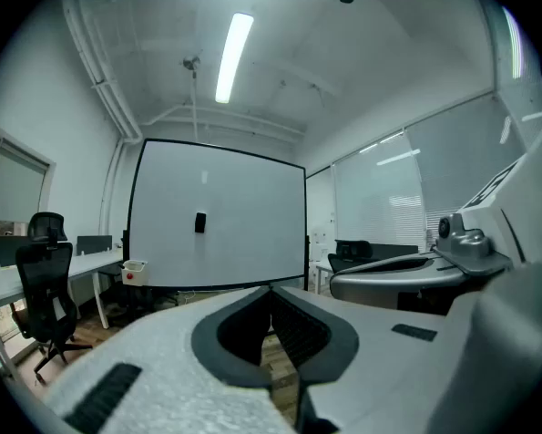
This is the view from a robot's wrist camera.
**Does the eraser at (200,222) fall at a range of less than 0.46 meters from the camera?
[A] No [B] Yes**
[A] No

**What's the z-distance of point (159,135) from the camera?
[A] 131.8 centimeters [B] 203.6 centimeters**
[B] 203.6 centimeters

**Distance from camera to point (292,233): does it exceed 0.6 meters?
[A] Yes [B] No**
[A] Yes

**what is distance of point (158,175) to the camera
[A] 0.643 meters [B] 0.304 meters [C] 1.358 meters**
[A] 0.643 meters

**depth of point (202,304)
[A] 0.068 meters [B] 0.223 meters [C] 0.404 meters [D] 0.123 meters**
[A] 0.068 meters

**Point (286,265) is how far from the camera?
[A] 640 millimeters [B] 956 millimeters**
[B] 956 millimeters

